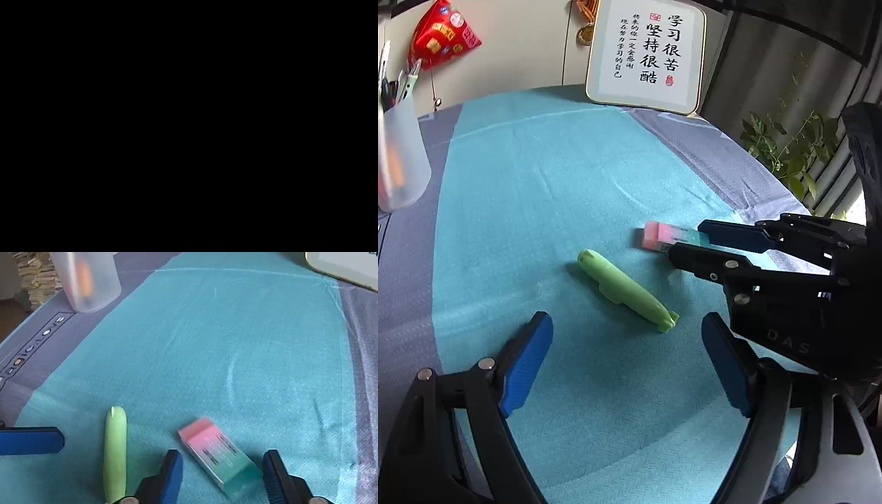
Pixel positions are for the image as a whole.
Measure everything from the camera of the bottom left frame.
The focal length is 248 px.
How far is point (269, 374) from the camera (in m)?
0.171
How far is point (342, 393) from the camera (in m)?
0.155
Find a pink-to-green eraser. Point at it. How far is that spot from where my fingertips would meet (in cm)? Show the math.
Where the fingertips would meet: pixel (223, 460), depth ≈ 12.9 cm
Pink-to-green eraser: pixel (220, 455), depth ≈ 12.4 cm
Ahead = object depth − fingertip depth = 12.4 − 12.9 = -0.5 cm
Right of the fingertips ≈ -0.2 cm
Down from the fingertips ≈ -0.4 cm
Distance = √(ahead² + right² + down²) = √((-0.5)² + (-0.2)² + (-0.4)²) = 0.7 cm
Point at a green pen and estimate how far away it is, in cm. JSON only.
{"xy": [115, 451], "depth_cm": 12.7}
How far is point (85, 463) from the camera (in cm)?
13.2
